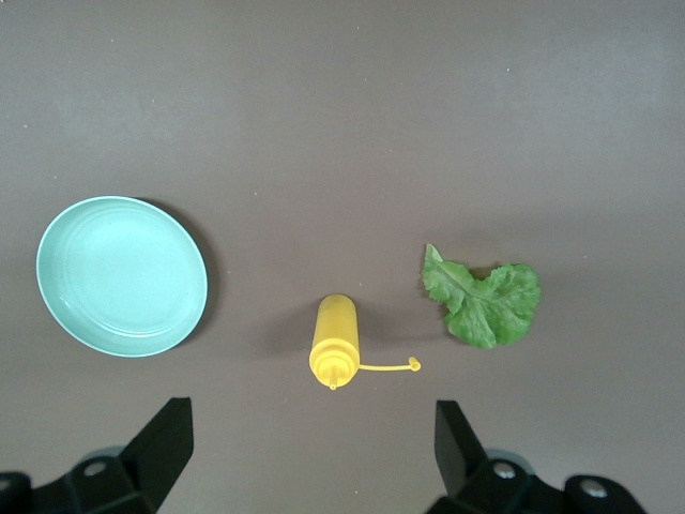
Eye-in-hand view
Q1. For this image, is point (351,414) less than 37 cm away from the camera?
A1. No.

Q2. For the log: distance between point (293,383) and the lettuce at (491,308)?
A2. It's about 27.3 cm.

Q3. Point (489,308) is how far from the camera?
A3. It's about 51.4 cm away.

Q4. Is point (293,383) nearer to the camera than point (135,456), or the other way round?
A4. Point (135,456).

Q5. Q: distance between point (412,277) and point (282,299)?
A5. Roughly 16.5 cm.

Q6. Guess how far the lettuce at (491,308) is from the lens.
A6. Depth: 51.4 cm.

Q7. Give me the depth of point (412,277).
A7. It's about 51.5 cm away.

